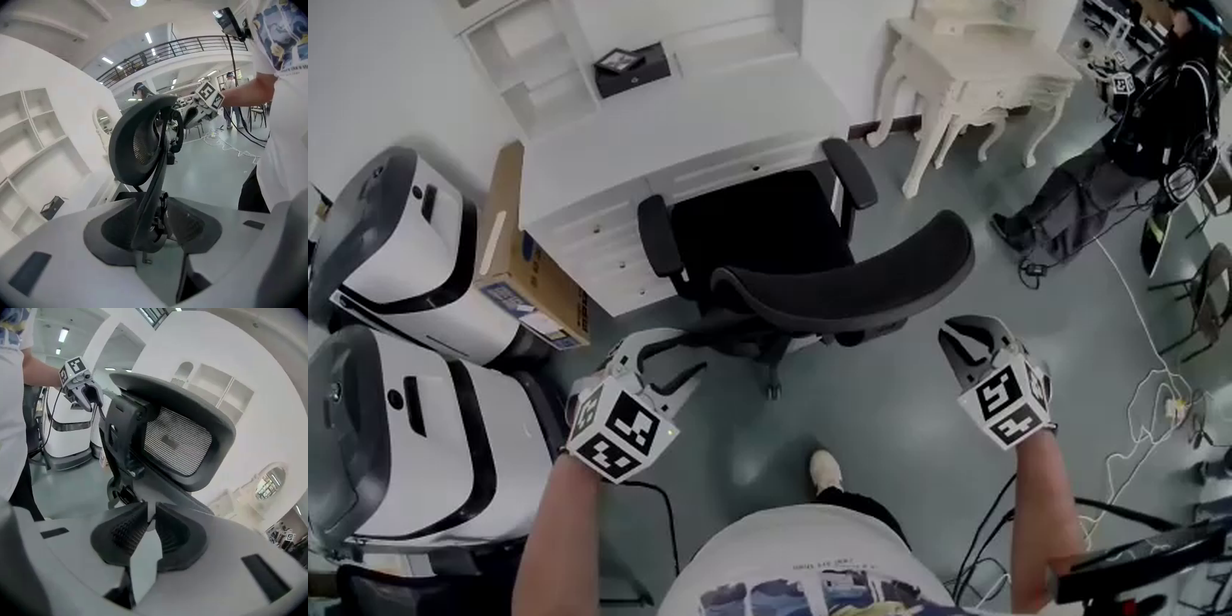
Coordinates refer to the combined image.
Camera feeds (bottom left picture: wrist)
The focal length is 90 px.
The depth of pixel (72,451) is 898 millimeters.
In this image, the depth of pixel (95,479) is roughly 1044 millimeters.
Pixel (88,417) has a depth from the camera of 854 millimeters.
